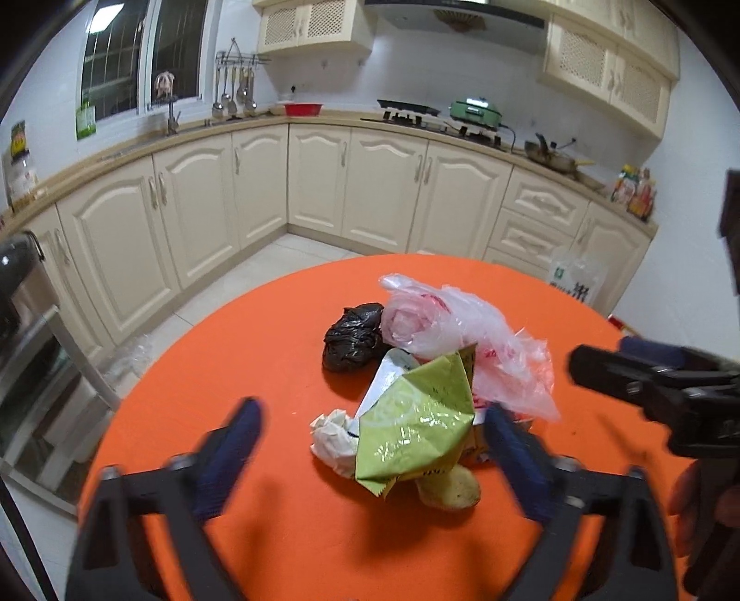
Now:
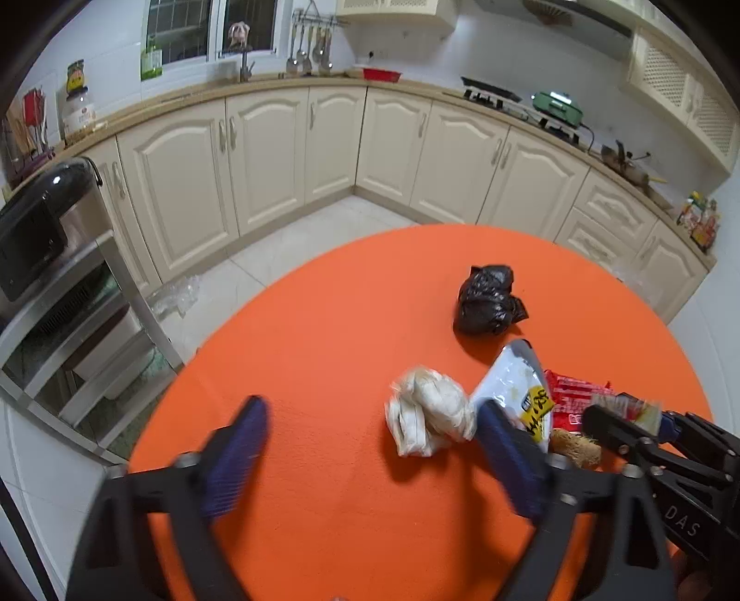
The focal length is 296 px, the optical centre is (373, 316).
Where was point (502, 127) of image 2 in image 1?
[421, 143]
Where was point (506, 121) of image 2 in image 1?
[425, 137]
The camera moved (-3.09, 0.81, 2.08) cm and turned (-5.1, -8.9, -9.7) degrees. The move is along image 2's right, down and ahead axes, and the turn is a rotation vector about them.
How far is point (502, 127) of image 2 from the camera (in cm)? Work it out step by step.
Same point in image 1: (421, 143)
Lens distortion: too large to triangulate
Estimated depth ≈ 81.5 cm
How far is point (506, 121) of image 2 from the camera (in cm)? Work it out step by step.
Same point in image 1: (425, 137)
Lens distortion: too large to triangulate
Estimated depth ≈ 79.3 cm
